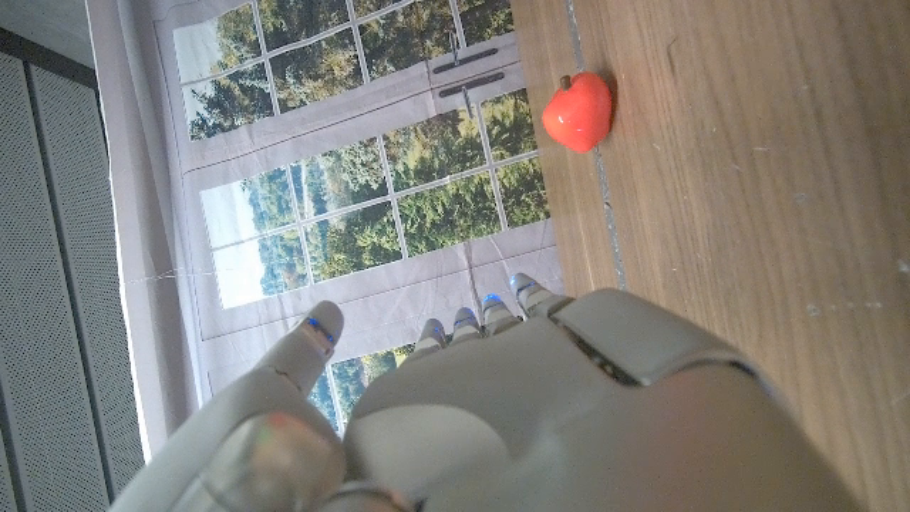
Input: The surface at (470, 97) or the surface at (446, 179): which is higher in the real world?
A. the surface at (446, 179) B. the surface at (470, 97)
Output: A
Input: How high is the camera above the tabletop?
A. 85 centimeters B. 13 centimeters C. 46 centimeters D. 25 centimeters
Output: B
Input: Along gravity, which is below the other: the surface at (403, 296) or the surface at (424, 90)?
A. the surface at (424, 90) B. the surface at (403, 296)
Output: A
